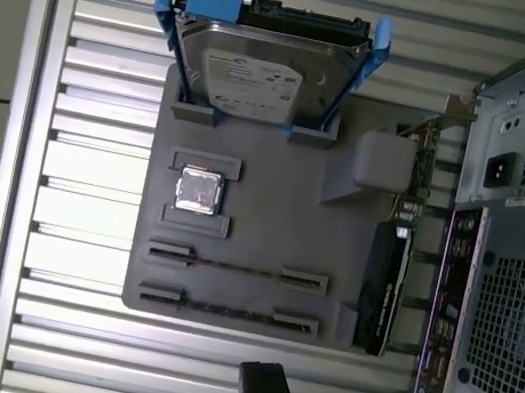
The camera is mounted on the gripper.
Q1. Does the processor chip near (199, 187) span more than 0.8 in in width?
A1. Yes.

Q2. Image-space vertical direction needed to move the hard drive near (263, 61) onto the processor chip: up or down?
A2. Down.

